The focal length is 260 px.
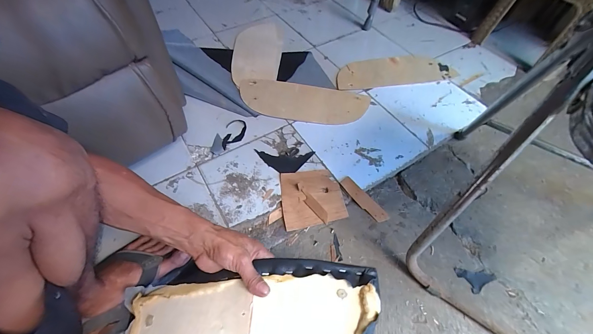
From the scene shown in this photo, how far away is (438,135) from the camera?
2.488 feet

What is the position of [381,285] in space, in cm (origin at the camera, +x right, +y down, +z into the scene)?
(18.1, 25.3, 54.7)

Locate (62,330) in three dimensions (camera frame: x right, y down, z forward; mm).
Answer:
(-301, 211, 330)

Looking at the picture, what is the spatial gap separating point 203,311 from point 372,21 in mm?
1162

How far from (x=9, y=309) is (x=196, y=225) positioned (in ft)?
0.666

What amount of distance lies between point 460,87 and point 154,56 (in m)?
0.935

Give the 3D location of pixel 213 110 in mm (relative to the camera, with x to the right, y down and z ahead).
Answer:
(-258, -177, 796)

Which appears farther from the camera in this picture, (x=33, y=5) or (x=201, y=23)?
(x=201, y=23)

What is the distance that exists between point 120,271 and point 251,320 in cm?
30.3

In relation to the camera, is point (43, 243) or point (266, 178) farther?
point (266, 178)

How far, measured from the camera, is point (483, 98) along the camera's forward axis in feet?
2.832

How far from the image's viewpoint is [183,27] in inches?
40.26

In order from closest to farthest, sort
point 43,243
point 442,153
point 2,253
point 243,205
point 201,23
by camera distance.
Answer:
1. point 2,253
2. point 43,243
3. point 243,205
4. point 442,153
5. point 201,23

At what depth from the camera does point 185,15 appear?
3.424ft

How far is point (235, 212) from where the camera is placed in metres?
0.624

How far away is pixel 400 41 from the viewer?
1.067 meters

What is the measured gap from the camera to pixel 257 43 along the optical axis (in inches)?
38.17

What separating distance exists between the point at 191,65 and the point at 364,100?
60.9 cm

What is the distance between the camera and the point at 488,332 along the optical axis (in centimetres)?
49.7

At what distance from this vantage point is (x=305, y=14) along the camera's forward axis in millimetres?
1102

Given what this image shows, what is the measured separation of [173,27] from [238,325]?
3.686 ft

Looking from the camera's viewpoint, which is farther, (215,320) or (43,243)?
(215,320)

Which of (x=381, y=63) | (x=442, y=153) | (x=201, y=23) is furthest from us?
(x=201, y=23)
